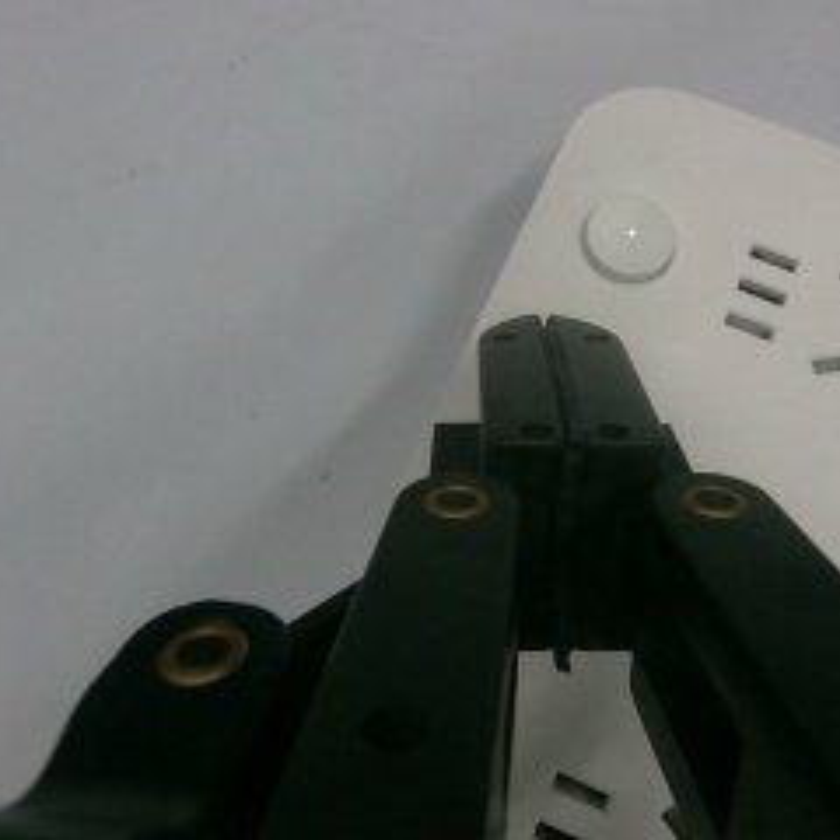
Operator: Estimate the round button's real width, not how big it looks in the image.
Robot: 15 mm.
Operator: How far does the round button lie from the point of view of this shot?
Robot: 123 mm.
